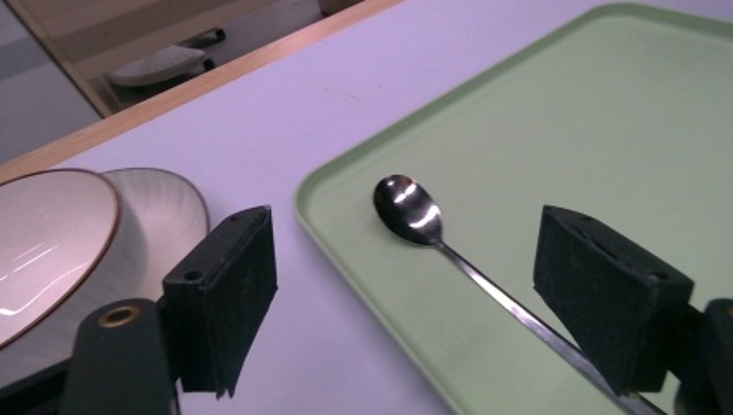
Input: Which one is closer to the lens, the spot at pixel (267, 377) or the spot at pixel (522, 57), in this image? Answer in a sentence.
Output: Between the spot at pixel (267, 377) and the spot at pixel (522, 57), the lens is nearest to the spot at pixel (267, 377).
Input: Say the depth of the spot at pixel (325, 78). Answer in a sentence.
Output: The range from the camera to the spot at pixel (325, 78) is 36.7 centimeters.
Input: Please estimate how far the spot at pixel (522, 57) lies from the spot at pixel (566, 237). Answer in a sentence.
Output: The 3D distance between the spot at pixel (522, 57) and the spot at pixel (566, 237) comes to 29.6 centimeters.
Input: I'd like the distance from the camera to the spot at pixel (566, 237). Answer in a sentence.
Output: From the viewpoint of this photo, the spot at pixel (566, 237) is 8.6 centimeters away.
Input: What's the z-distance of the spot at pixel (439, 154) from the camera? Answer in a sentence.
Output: The camera is separated from the spot at pixel (439, 154) by 26.9 centimeters.
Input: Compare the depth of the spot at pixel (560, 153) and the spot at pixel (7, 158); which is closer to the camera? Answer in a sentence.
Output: In this photo, of the spot at pixel (560, 153) and the spot at pixel (7, 158), the one closer to the camera is the spot at pixel (560, 153).
